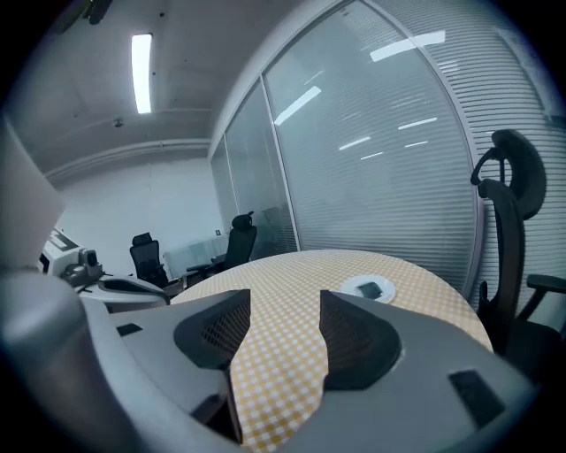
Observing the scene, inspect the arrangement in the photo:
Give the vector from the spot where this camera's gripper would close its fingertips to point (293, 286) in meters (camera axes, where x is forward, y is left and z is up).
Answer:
(0.352, -0.041, -0.165)

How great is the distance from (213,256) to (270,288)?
2.173 m

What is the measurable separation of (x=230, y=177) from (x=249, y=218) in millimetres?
952

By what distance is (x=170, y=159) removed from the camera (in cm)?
206.6

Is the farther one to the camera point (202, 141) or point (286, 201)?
point (202, 141)

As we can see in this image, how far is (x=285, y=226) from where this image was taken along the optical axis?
3.843ft

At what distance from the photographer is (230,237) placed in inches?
56.62

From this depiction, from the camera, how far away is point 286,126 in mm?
864

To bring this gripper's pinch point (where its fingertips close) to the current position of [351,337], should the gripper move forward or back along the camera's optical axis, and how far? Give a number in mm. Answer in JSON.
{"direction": "back", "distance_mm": 45}

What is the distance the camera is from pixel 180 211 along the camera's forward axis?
222.4 cm

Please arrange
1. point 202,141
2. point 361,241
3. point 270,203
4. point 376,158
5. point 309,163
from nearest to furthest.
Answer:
1. point 376,158
2. point 361,241
3. point 309,163
4. point 270,203
5. point 202,141

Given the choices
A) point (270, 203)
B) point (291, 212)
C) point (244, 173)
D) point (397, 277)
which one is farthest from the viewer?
point (244, 173)

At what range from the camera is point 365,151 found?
21.75 inches

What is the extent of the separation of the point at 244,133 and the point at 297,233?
1244 mm

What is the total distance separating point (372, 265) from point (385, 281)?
0.132 m

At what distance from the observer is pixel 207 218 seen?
98.60 inches

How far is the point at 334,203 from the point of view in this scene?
0.769 metres

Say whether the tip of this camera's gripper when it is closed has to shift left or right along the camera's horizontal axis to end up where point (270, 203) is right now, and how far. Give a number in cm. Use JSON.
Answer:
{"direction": "left", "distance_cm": 12.3}

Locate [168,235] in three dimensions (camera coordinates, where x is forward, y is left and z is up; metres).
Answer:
(2.085, 2.204, -0.187)

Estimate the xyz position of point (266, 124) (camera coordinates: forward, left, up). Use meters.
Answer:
(1.010, 0.152, 0.900)

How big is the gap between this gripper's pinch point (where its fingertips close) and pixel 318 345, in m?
0.228

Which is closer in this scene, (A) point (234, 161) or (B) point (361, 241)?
(B) point (361, 241)

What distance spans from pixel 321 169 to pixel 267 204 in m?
0.666

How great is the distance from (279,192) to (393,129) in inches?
34.92

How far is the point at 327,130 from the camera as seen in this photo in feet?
2.169

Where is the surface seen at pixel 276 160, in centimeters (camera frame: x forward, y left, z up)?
(104.8, 6.3, 54.6)

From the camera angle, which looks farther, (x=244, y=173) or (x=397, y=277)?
(x=244, y=173)
